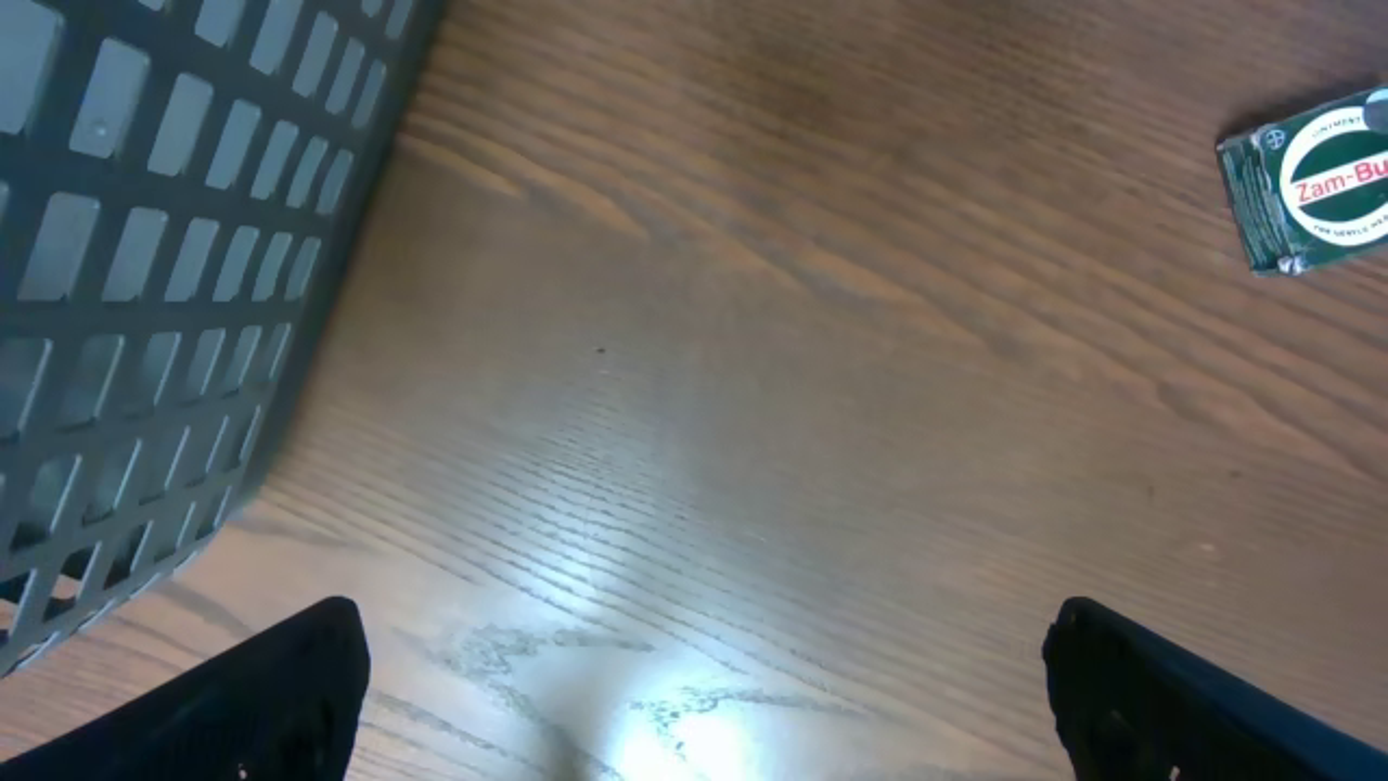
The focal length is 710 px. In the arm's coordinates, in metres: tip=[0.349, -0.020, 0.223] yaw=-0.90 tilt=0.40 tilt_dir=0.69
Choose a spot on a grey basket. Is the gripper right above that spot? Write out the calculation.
Grey basket: pixel (150, 259)
Spot straight below the gripper: (703, 435)
Error right in the image ≈ -0.147 m
Error up in the image ≈ 0.063 m
Image right, in the arm's axes = (cos(yaw), sin(yaw)) = (cos(-0.90), sin(-0.90)) = (0.622, -0.783)
Image up, in the arm's axes = (-sin(yaw), cos(yaw)) = (0.783, 0.622)
Move = error right × image right + error up × image up = -0.147 × (0.622, -0.783) + 0.063 × (0.783, 0.622) = (-0.042, 0.154) m
Goal = tip + move = (0.349, -0.020) + (-0.042, 0.154) = (0.307, 0.134) m
Length of the move = √((-0.042)² + 0.154²) = 0.160 m
Lined up (within 0.02 m)? 0.160 ≥ 0.02, so no
